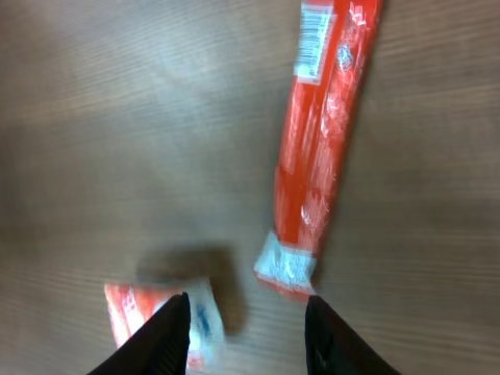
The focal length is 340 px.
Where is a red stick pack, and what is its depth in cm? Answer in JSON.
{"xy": [339, 21], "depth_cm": 15.0}
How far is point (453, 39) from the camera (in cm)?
13.9
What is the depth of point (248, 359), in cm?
21.7
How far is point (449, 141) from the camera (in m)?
0.15
